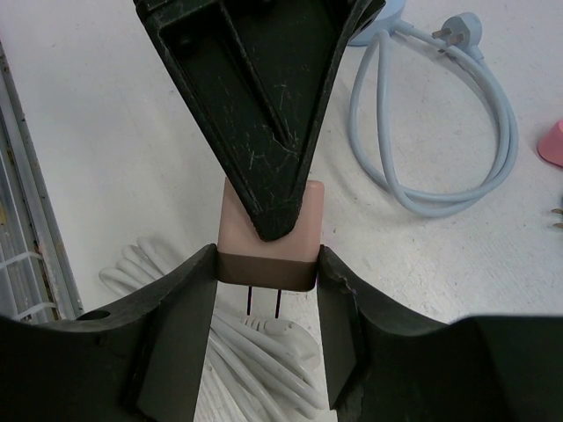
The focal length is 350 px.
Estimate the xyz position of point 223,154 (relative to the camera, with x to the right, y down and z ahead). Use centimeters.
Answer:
(-2.0, -2.1, 11.7)

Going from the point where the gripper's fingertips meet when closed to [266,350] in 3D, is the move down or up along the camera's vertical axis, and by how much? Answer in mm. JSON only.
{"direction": "down", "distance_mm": 68}

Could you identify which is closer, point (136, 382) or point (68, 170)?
point (136, 382)

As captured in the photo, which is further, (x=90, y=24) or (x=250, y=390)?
(x=90, y=24)

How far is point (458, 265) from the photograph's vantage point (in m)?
0.272

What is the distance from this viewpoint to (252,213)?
4.84 inches

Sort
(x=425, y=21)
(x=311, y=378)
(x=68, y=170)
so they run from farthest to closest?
(x=425, y=21)
(x=68, y=170)
(x=311, y=378)

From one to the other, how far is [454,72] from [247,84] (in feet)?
1.004

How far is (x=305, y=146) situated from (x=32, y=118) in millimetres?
321

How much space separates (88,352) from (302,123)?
0.313 feet

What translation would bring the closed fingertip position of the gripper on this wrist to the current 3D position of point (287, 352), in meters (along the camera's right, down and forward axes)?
(0.010, 0.068, 0.065)

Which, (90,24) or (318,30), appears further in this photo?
(90,24)

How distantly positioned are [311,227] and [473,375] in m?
0.101

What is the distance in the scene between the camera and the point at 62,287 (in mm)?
266

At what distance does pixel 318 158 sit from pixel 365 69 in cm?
10.2

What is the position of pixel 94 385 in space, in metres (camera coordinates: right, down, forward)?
(-0.031, 0.028, 0.057)

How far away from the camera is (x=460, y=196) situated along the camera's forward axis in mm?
279

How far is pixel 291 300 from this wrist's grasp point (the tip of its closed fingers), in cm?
12.3

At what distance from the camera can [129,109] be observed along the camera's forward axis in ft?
1.065

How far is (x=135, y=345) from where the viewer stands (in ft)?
0.216

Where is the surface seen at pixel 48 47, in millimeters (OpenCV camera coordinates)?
(-241, -175, 353)

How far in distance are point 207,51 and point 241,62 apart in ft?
0.039

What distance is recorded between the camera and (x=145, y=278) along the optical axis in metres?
0.229

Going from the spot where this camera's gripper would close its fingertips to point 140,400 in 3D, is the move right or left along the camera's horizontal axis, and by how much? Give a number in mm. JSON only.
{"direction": "left", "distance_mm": 23}

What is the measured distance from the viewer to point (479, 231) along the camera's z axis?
282 millimetres

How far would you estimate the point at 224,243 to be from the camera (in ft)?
0.442

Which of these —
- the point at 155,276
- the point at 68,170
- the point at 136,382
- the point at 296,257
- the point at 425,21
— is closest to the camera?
the point at 136,382
